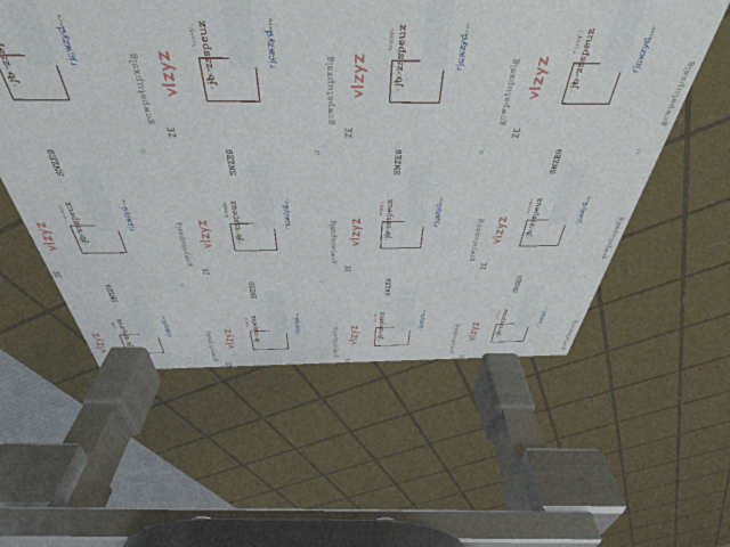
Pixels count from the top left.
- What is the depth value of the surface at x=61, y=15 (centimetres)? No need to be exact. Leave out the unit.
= 16
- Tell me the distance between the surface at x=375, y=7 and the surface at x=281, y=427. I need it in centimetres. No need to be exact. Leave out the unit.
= 27
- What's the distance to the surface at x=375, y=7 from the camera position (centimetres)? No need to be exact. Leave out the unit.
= 16
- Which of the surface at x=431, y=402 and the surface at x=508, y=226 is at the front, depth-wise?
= surface at x=508, y=226
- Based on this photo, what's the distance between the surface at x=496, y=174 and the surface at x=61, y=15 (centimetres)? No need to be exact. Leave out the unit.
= 18
